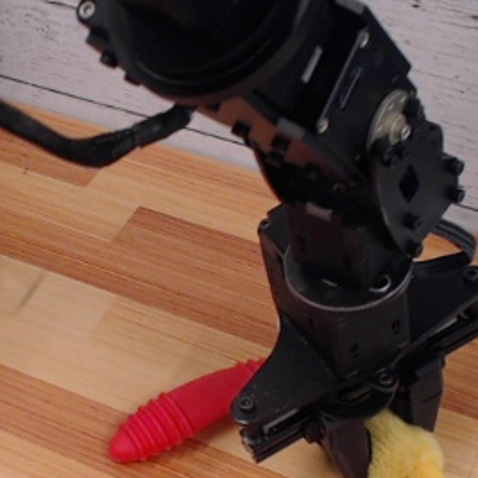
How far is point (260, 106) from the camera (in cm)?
25.0
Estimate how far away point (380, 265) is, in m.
0.332
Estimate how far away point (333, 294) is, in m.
0.339
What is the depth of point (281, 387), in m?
0.376
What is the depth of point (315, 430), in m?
0.386
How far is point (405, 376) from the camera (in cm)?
39.4
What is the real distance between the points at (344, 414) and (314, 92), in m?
0.153
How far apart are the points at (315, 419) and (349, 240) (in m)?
0.085
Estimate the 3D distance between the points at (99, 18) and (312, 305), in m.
0.128
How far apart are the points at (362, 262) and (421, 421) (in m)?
0.109
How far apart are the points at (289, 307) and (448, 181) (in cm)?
7.8
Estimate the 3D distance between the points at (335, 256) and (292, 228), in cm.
1.6
